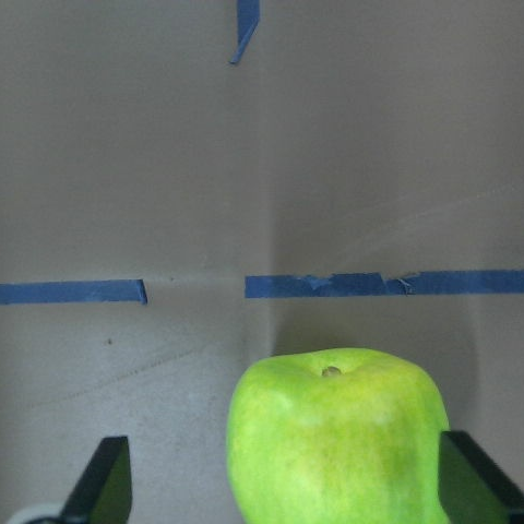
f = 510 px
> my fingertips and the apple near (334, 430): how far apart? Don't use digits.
Two centimetres.
